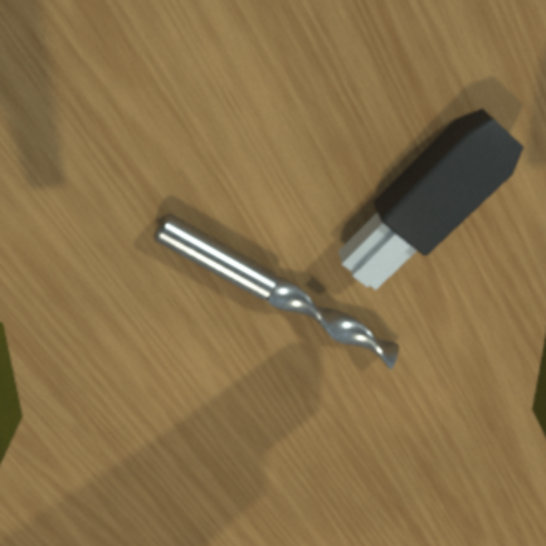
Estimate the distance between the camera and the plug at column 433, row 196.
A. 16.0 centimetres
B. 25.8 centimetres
A
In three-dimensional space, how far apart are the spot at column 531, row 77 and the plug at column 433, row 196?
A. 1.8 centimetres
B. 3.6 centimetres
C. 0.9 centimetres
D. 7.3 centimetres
B
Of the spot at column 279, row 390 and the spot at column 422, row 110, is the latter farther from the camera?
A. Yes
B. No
B
